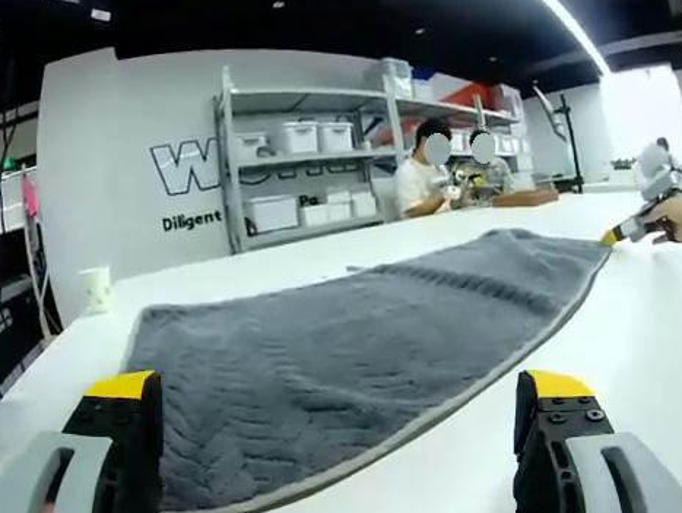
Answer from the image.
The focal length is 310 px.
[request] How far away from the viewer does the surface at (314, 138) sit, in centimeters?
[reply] About 228.3 centimeters
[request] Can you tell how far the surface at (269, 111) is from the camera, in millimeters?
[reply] About 2637 millimeters
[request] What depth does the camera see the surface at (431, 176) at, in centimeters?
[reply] About 179.1 centimeters
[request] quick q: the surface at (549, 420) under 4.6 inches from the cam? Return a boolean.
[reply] True
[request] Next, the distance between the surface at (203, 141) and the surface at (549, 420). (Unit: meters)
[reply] About 2.922 meters
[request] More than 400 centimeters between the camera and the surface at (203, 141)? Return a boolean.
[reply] False
